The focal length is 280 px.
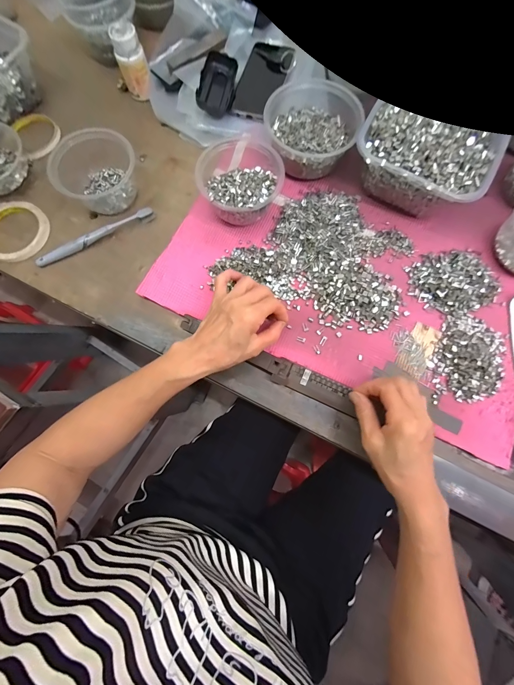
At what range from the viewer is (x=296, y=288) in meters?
0.395

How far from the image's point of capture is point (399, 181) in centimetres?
37.4

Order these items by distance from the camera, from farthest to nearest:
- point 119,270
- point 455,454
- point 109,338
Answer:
1. point 109,338
2. point 119,270
3. point 455,454

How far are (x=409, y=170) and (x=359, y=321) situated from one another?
7.95 inches

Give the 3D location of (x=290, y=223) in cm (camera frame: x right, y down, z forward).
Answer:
(4.9, -17.4, 41.2)

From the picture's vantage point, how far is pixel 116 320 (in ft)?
1.315

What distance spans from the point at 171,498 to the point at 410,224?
0.563 meters

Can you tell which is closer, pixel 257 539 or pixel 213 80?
pixel 257 539

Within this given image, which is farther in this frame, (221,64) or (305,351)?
(221,64)

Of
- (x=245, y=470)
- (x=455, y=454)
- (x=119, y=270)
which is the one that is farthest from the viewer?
(x=245, y=470)

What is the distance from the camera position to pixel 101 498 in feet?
2.687

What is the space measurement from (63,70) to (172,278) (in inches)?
21.04

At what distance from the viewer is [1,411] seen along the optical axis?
0.397 meters

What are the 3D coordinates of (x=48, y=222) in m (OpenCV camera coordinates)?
(-0.318, -0.183, 0.430)

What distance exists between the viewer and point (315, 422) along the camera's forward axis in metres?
0.369

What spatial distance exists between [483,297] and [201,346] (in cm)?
38.6

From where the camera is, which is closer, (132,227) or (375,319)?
(375,319)

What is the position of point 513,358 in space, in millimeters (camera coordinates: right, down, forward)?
(342, 21, 375)

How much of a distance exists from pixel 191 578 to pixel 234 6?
0.834 metres

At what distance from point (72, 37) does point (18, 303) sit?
0.918 m

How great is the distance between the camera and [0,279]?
1.099m

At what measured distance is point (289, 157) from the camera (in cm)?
40.0

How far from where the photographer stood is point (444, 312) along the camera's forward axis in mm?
386
